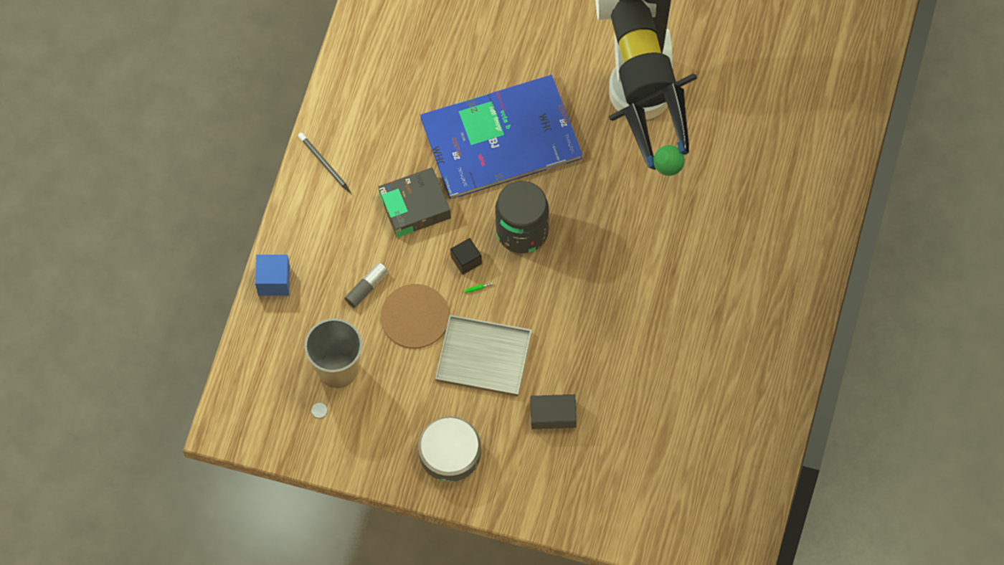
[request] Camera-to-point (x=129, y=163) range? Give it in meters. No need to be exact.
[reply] The depth is 4.6 meters.
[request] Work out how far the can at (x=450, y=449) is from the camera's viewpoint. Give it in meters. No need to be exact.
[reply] 3.8 meters from the camera.
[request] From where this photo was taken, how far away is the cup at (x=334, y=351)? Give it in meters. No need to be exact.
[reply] Approximately 3.8 meters.
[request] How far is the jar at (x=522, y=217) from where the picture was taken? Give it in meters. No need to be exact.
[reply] About 3.8 meters from the camera.
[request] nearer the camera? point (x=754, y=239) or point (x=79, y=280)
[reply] It looks like point (x=754, y=239) is nearer.
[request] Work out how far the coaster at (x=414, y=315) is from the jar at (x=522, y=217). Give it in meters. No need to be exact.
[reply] It's about 0.2 meters.
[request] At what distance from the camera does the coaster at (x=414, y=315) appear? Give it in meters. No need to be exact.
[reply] It's about 3.9 meters away.
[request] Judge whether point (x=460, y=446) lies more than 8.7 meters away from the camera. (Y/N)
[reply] N
